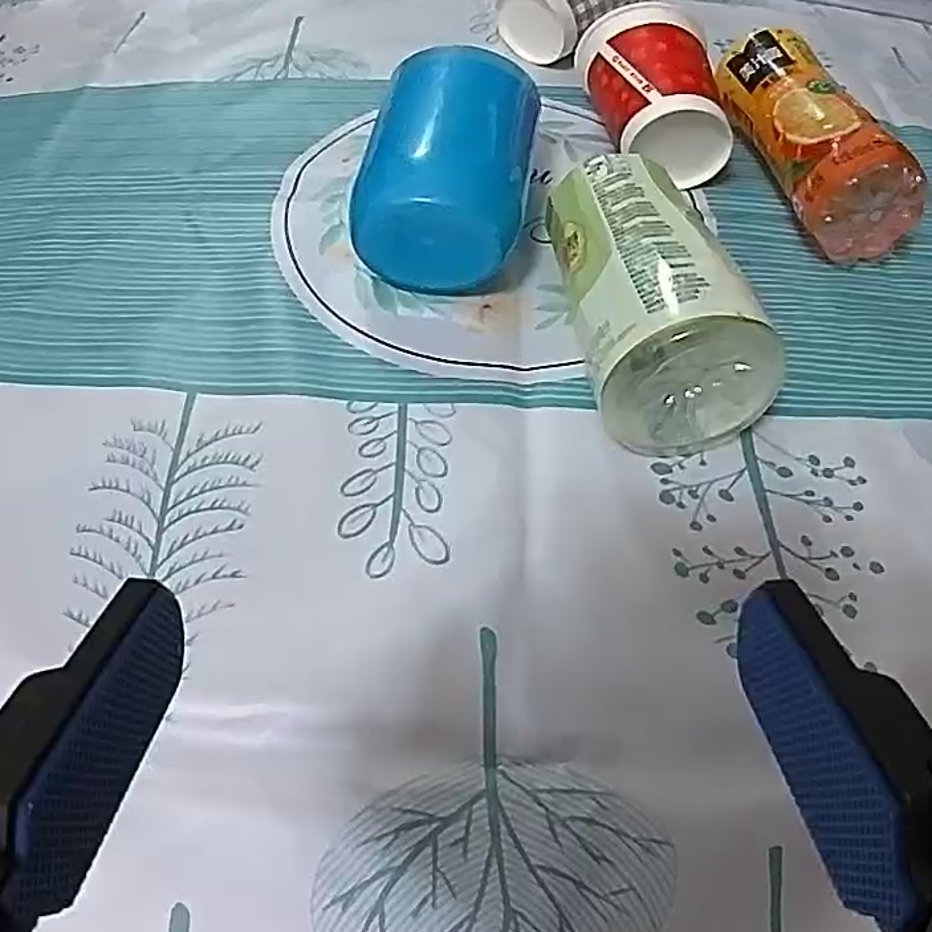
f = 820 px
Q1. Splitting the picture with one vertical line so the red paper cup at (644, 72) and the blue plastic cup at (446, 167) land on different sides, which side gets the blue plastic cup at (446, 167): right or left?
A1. left

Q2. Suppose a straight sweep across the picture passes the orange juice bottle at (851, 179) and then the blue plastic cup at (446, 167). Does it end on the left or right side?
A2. left

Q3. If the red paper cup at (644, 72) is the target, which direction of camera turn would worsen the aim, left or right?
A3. left

